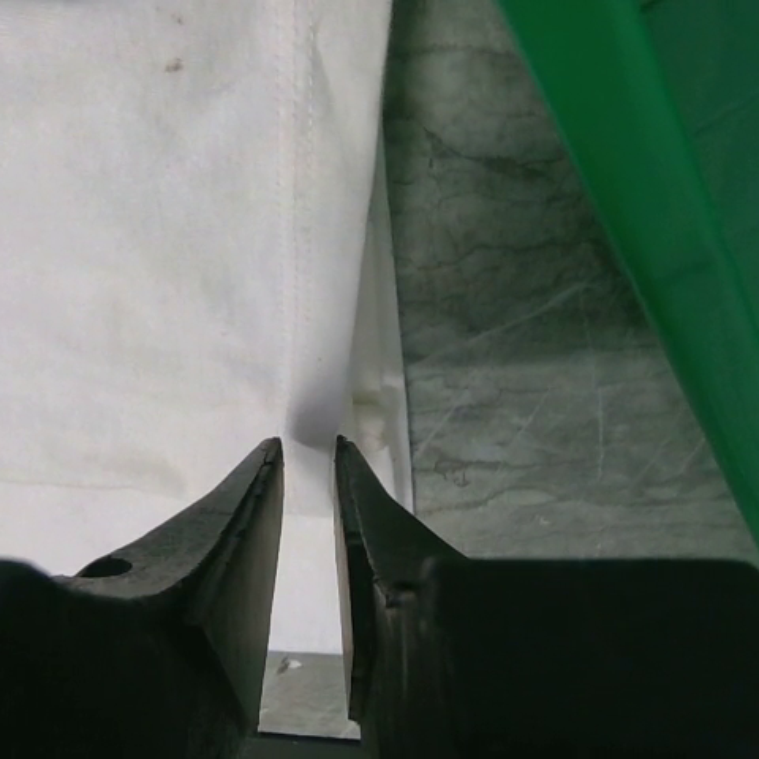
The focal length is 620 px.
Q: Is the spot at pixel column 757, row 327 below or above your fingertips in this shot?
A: Above
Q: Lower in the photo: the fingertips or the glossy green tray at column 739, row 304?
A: The fingertips
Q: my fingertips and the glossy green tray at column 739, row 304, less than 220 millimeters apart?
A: Yes
